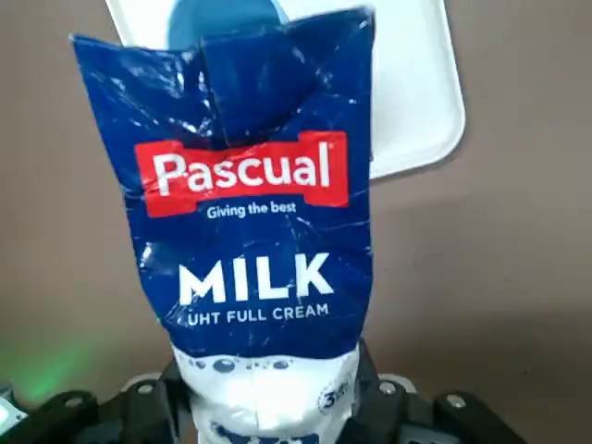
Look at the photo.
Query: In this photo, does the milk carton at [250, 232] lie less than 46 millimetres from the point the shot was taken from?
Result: no
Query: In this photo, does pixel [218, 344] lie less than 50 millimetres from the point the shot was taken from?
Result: no
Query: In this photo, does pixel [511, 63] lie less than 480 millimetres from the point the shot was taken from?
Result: yes
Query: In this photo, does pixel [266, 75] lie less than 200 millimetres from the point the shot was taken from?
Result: yes
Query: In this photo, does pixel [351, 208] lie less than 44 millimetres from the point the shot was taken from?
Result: no
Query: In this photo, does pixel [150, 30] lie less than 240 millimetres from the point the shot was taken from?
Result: no
